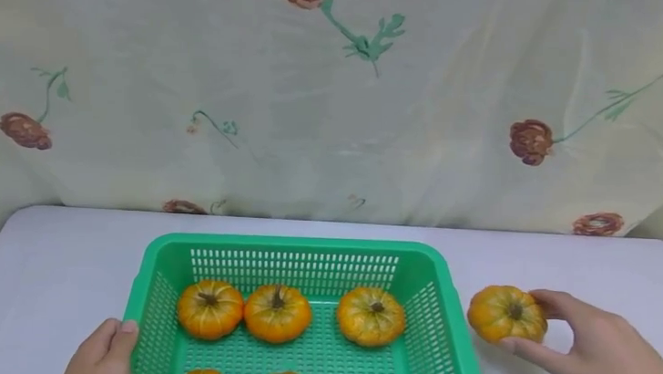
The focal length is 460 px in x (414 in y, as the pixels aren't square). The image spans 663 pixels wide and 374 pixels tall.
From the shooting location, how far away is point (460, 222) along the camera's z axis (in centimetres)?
72.7

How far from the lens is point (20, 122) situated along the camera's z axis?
1.648 ft

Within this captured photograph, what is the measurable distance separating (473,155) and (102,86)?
0.45 meters

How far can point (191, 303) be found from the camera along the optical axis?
0.52 meters

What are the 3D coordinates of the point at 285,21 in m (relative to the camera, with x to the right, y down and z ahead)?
(-0.043, -0.168, 0.434)

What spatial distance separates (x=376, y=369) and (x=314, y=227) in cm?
22.7

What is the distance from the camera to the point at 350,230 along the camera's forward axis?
0.67 m

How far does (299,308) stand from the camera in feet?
1.76

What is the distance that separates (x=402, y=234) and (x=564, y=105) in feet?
0.85

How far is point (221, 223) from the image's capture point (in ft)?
2.22

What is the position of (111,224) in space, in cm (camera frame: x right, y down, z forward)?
(-32.6, 6.2, 65.2)

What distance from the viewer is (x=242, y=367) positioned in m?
0.52

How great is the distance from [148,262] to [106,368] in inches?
5.56

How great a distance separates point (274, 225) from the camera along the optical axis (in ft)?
2.19

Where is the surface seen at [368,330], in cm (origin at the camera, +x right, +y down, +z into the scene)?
(4.2, 18.1, 52.9)

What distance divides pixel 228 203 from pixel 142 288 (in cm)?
23.9

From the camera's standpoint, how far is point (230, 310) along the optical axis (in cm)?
52.9

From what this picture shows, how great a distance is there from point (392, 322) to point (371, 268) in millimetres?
90
